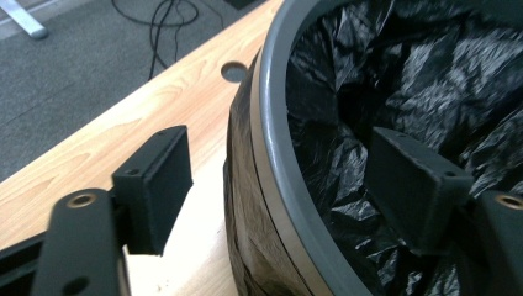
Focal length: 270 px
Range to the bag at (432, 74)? Seen from the camera, the bag at (432, 74) lies at a depth of 203 millimeters.
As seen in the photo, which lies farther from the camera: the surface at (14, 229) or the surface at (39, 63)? Between the surface at (14, 229) and the surface at (39, 63), the more distant from the lens is the surface at (39, 63).
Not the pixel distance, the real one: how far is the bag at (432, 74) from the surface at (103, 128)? The real-world distance between the bag at (432, 74) and the surface at (103, 128) is approximately 407 millimeters.
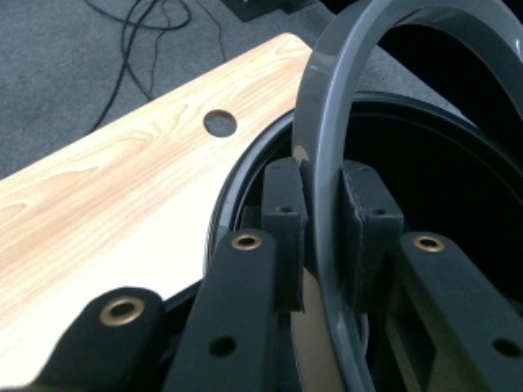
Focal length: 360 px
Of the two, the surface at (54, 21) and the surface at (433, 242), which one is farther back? Of the surface at (54, 21) and the surface at (433, 242), the more distant from the viewpoint is the surface at (54, 21).
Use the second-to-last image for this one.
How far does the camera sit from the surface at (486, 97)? The camera is separated from the surface at (486, 97) by 196 millimeters.
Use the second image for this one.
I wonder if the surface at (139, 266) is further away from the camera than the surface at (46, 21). no
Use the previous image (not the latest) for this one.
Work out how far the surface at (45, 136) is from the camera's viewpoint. From the lens, the surface at (45, 136) is about 1011 millimeters away.
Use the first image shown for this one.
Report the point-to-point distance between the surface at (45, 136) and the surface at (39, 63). The distance separating the surface at (45, 136) and the surface at (39, 63) is roughly 382 millimeters.
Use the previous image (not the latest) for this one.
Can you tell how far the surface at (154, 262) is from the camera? The surface at (154, 262) has a depth from the camera of 320 millimeters.
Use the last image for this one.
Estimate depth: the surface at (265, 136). The surface at (265, 136) is at a depth of 207 millimeters.
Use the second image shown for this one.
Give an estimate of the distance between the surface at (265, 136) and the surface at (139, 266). The 3D distance between the surface at (265, 136) and the surface at (139, 266) comes to 282 millimeters.
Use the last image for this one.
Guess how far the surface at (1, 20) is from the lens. The range from the camera to the surface at (1, 20) is 1287 millimeters.
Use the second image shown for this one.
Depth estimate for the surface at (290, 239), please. From where the picture was taken, the surface at (290, 239) is about 82 millimeters away.
